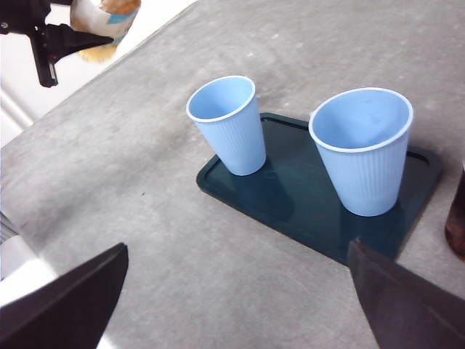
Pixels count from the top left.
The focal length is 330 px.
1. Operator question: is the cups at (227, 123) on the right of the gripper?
Nope.
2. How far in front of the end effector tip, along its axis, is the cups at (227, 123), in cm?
24.8 cm.
